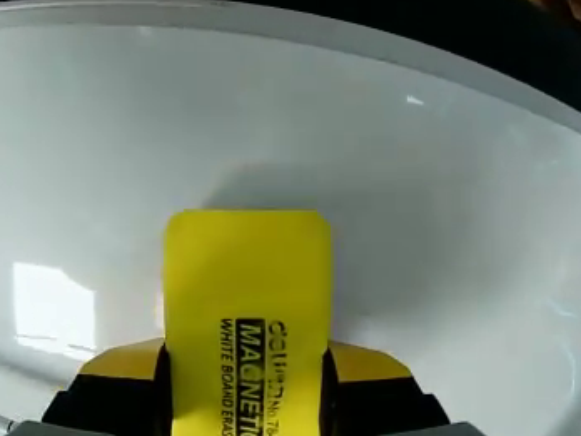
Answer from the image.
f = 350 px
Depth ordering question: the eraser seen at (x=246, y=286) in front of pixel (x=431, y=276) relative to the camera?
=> yes
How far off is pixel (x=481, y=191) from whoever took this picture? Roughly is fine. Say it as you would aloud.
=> sixteen centimetres
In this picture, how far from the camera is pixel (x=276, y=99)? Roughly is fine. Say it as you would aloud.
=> fourteen centimetres
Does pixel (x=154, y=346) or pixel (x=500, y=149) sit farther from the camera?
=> pixel (x=500, y=149)
